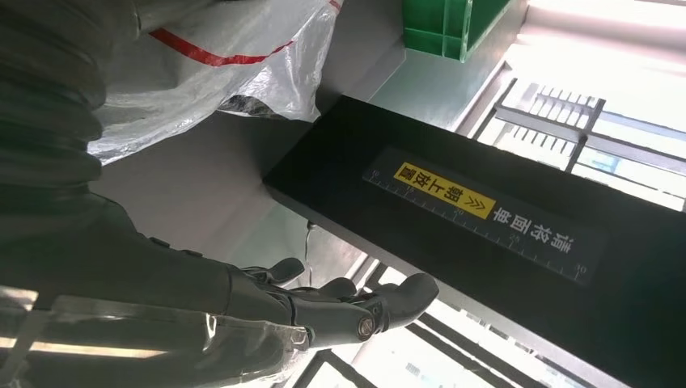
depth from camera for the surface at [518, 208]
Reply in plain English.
The camera depth at the surface at [518, 208] is 29 cm.
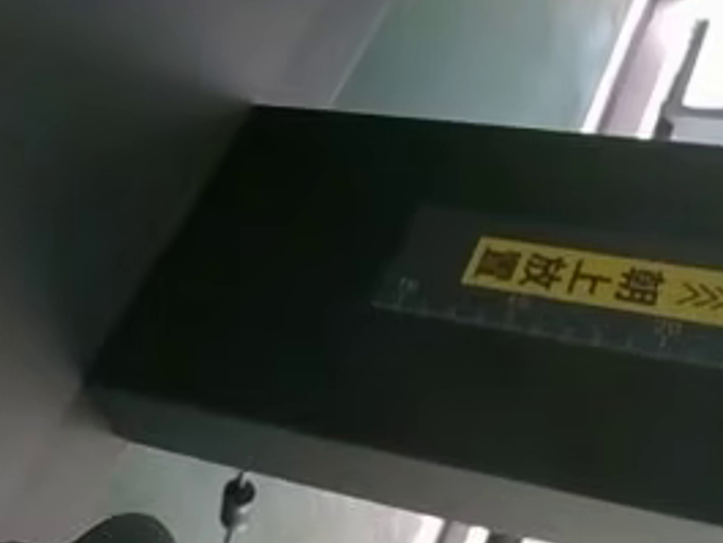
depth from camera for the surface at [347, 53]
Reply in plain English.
The camera depth at the surface at [347, 53] is 55 cm.
